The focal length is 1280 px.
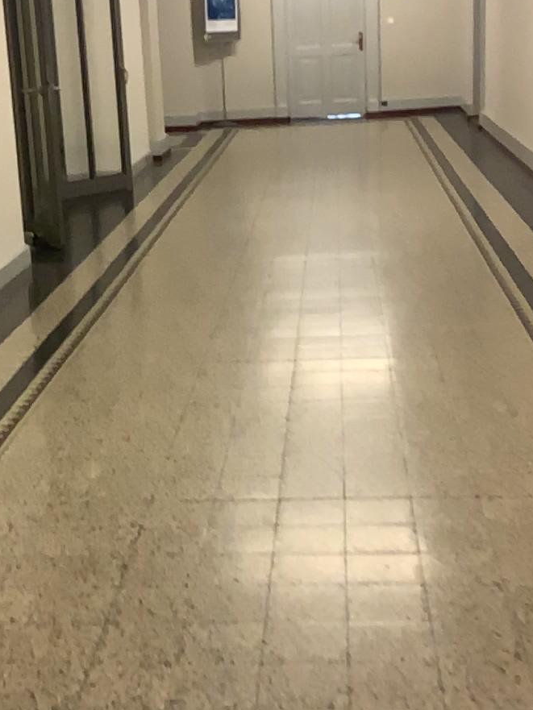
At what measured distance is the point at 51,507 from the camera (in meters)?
3.91

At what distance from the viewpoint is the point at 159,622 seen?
3188 mm

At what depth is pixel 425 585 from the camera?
334 centimetres

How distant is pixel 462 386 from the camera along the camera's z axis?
4.89 meters

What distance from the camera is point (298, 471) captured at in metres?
4.15

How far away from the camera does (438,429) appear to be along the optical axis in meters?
4.47

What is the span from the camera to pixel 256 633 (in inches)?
123
